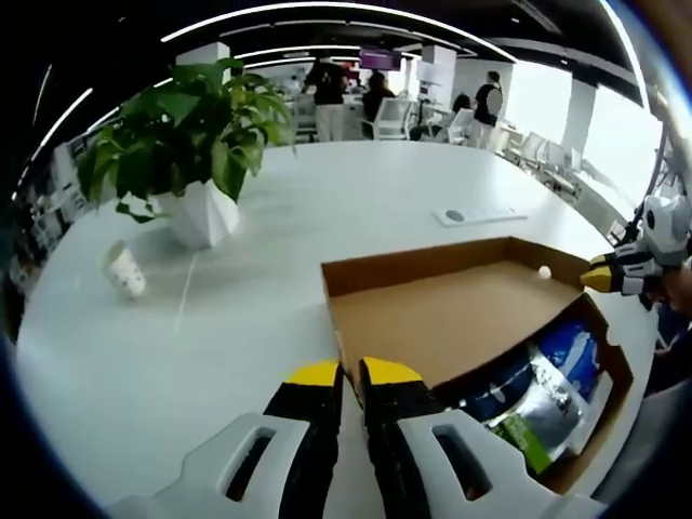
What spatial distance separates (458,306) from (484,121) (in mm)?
3502

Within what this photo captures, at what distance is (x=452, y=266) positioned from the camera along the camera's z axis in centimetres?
28.5

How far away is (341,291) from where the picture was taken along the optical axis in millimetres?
257

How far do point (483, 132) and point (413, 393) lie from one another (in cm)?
372.4

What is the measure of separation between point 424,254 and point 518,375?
0.18 meters

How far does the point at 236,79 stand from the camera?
9.37 inches

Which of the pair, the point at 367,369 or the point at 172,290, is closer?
the point at 367,369

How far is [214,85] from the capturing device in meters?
0.16

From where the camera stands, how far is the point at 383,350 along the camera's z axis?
0.524 feet

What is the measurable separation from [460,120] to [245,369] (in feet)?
11.19

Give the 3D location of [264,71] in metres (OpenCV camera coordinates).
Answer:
(-2.382, -5.005, 4.281)

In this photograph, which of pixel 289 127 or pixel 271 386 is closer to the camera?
pixel 271 386

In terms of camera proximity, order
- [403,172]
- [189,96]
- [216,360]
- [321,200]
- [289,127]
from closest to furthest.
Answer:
[189,96], [216,360], [289,127], [321,200], [403,172]

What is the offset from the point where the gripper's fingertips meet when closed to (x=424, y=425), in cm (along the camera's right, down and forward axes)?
(2.4, 0.0, -7.1)

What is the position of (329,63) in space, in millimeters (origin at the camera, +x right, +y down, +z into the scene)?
(-267, -2187, 1869)

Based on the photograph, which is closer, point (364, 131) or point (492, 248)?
point (492, 248)

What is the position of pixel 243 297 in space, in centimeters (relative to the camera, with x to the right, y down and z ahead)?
(-14.5, 5.2, 27.7)

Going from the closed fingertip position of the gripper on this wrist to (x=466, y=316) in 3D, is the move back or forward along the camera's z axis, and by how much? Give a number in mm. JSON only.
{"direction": "forward", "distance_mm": 62}

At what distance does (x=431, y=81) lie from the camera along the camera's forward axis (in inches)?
109.10

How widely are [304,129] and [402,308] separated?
9.709 ft

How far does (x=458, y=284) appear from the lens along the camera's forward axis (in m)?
0.24

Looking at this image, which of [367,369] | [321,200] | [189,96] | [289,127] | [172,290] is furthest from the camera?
[321,200]

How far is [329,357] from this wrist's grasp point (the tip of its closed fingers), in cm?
11.6

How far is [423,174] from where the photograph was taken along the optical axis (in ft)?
1.93

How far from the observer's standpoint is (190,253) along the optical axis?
0.34m

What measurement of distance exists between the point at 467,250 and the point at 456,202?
0.800ft

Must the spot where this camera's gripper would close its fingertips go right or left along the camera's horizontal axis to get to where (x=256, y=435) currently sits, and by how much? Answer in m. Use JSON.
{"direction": "left", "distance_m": 0.027}
